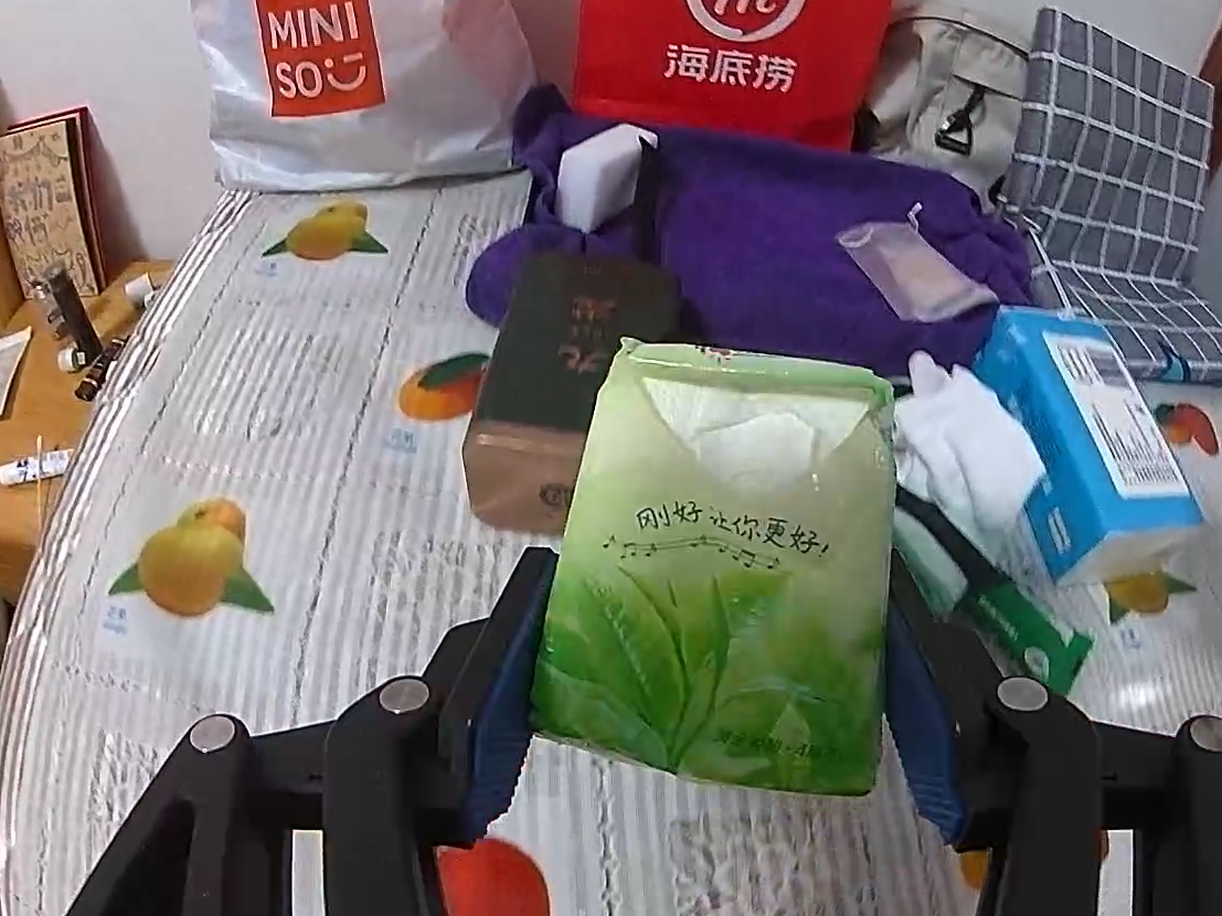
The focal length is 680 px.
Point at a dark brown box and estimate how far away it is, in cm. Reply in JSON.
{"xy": [569, 374], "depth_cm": 27.0}
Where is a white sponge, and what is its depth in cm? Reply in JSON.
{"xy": [598, 173], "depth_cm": 39.6}
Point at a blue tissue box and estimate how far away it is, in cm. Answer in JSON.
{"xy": [1085, 439], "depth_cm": 31.2}
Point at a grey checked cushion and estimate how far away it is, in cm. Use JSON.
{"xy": [1111, 153], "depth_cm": 47.8}
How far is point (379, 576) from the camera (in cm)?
25.7
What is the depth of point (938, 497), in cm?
31.3
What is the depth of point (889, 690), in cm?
9.5
